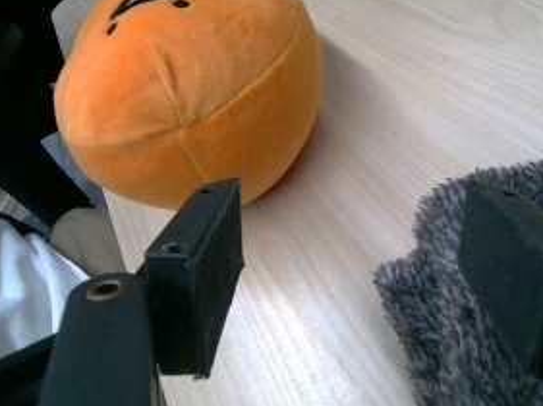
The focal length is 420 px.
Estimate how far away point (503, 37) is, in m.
0.216
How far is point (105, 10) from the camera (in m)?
0.173
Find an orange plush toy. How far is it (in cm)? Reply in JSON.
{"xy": [190, 80], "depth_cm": 15.8}
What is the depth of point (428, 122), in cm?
20.4
